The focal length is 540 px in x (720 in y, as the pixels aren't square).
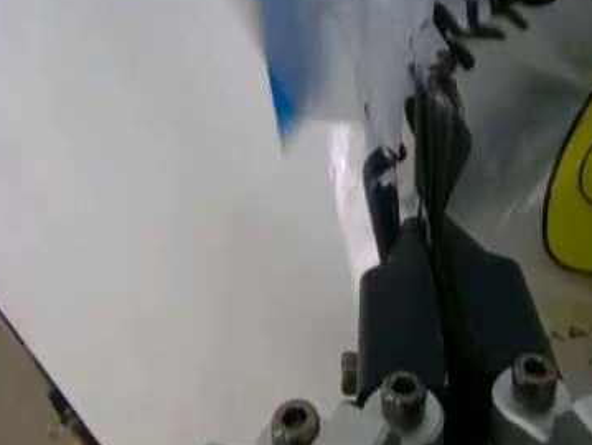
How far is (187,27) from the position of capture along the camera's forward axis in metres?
0.42

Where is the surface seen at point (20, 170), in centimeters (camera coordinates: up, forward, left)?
(4.2, 63.3, 29.7)

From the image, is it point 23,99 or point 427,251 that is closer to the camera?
point 427,251

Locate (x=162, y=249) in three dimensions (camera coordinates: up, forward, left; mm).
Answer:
(-21, 553, 129)

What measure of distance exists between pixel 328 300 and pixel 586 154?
25.3 cm

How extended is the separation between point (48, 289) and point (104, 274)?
0.13 meters

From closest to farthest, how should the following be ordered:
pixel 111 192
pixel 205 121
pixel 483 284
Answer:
pixel 483 284 < pixel 205 121 < pixel 111 192

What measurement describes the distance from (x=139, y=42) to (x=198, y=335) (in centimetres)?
23.5

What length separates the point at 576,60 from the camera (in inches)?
9.18

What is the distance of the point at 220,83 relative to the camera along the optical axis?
427mm

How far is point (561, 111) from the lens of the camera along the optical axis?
0.24 metres

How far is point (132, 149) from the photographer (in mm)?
516

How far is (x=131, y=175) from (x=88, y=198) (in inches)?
3.13

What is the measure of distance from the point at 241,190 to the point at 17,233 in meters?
0.38

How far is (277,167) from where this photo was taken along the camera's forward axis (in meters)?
0.43

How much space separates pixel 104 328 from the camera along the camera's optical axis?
67.9 centimetres

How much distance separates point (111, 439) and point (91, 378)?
0.09 m

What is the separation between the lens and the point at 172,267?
557 mm

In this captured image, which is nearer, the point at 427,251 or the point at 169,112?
the point at 427,251

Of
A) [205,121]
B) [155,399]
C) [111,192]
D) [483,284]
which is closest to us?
[483,284]

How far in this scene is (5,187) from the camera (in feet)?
2.19

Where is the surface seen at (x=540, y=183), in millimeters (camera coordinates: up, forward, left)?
(15, 253, -121)

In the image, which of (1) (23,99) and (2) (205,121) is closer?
(2) (205,121)
